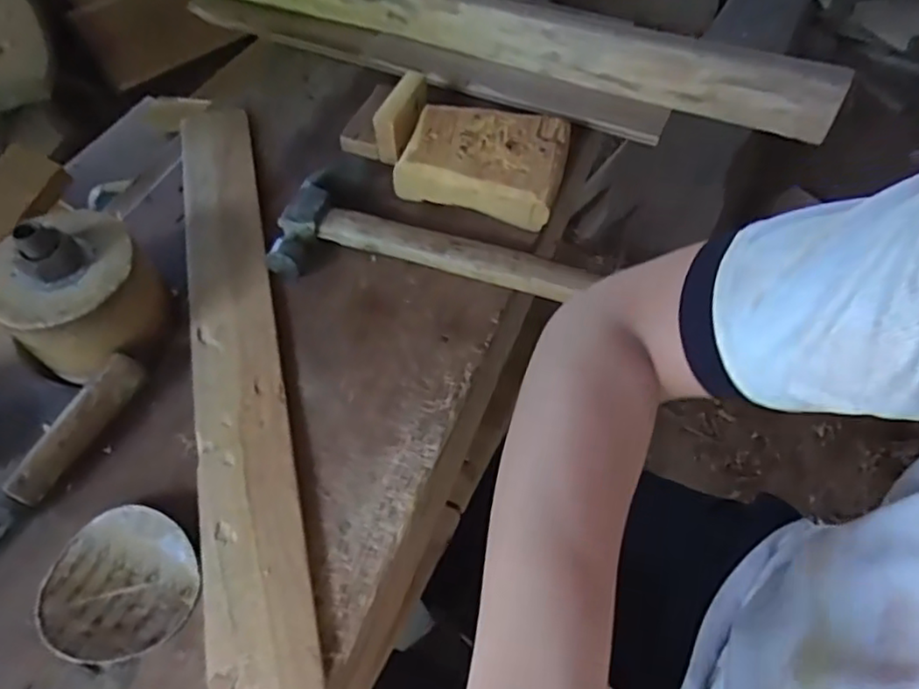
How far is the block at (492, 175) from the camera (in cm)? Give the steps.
Edges: (409, 141), (562, 179)
True size ≈ 13.5 cm
Size in pixels = √((562 − 409)² + (179 − 141)²) = 158 px
Focal length ≈ 640 px
Depth = focal length × true size ÷ size in pixels = 640 × 13.5 ÷ 158 = 54.7 cm
